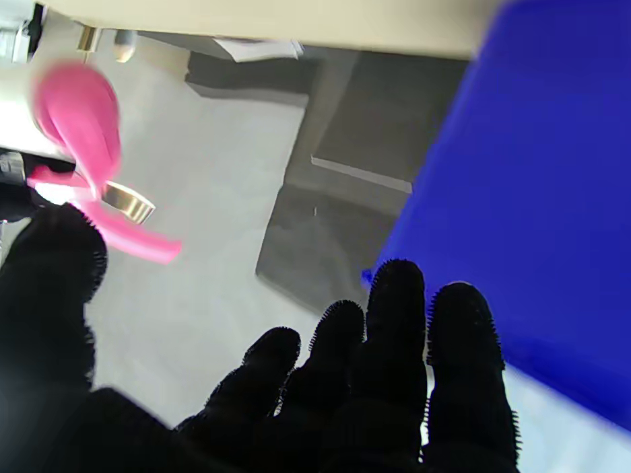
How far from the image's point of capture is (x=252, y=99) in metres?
0.690

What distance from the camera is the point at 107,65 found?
2.656 ft

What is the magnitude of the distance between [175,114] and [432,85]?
1.812 ft

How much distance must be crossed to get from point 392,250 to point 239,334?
37.6 centimetres

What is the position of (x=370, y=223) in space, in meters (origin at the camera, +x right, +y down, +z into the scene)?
(0.073, -0.017, 0.529)

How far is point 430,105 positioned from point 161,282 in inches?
22.58

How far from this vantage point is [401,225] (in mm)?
331

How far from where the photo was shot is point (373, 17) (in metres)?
0.393

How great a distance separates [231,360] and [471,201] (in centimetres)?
47.4

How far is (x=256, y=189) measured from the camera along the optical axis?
0.635 meters

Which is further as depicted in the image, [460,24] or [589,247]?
[460,24]

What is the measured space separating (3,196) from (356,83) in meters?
0.488

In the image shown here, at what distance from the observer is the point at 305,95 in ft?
2.036

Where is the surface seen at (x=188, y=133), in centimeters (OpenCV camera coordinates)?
(-27.8, -22.5, 77.7)

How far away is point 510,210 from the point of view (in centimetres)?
26.6

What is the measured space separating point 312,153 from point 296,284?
8.25 inches

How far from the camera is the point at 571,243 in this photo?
23.8 cm

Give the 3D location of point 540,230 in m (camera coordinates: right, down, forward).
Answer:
(0.139, -0.003, 0.250)

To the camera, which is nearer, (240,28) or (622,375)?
(622,375)

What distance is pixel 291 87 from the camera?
642mm

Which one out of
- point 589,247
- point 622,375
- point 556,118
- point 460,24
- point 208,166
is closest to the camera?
point 622,375

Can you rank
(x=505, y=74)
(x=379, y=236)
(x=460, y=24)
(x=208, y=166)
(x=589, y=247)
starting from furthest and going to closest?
(x=208, y=166)
(x=379, y=236)
(x=460, y=24)
(x=505, y=74)
(x=589, y=247)

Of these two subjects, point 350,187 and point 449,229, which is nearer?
point 449,229
